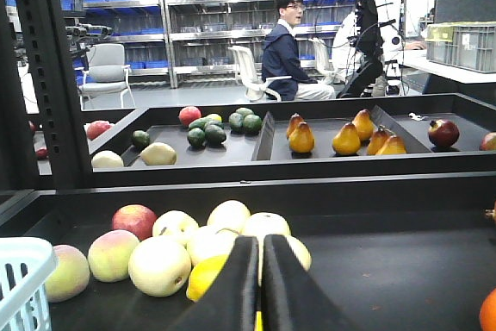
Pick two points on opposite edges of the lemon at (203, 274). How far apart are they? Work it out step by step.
Actual size ≈ 6.6 cm
Edges: (188, 297), (217, 255)
Size in pixels = √((217 − 188)² + (297 − 255)²) = 51 px
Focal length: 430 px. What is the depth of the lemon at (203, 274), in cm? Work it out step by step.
Distance = focal length × actual size / size in pixels = 430 × 6.6 / 51 = 55.6 cm
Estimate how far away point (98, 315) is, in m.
0.582
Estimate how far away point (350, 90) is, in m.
2.481
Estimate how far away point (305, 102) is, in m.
1.589
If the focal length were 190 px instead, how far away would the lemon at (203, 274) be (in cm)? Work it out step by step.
Distance = focal length × actual size / size in pixels = 190 × 6.6 / 51 = 24.6 cm
